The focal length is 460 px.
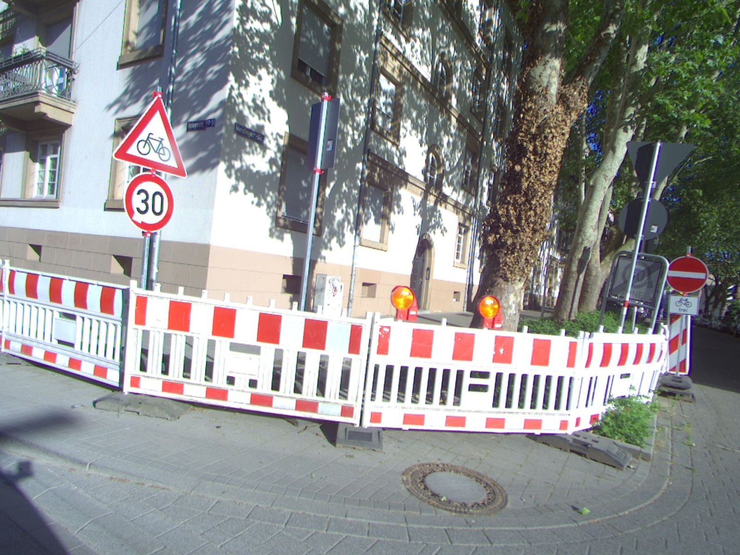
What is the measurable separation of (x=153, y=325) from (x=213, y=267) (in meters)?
4.84

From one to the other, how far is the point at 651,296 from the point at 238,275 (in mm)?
7263

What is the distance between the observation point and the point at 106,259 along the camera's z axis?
34.8ft

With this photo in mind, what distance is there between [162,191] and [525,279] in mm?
4832

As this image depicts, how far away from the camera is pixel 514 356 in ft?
14.0

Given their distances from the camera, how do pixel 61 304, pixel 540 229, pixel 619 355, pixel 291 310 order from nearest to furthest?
pixel 61 304, pixel 619 355, pixel 540 229, pixel 291 310

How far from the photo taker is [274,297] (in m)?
10.3

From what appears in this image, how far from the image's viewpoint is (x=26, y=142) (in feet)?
42.8

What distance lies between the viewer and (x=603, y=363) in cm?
481

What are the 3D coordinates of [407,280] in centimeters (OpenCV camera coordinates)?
(129, 10, 1570)

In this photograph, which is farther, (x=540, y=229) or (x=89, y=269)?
(x=89, y=269)

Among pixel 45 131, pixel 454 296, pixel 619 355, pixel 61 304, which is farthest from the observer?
pixel 454 296

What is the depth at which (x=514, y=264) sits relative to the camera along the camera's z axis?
6.39 m

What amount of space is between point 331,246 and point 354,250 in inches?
40.9

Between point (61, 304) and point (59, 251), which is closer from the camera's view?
point (61, 304)

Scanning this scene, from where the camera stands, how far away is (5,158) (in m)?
13.7

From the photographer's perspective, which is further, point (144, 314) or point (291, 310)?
point (291, 310)

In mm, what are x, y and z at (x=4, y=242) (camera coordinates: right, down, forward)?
(-10720, -979, 13458)

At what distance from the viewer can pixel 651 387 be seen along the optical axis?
565 cm

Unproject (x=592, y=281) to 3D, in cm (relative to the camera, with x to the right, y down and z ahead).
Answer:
(817, 14, 1678)

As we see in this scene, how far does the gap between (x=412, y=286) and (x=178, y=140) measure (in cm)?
1174

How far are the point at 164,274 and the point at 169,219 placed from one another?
4.87m

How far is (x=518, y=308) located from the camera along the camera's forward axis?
661 cm
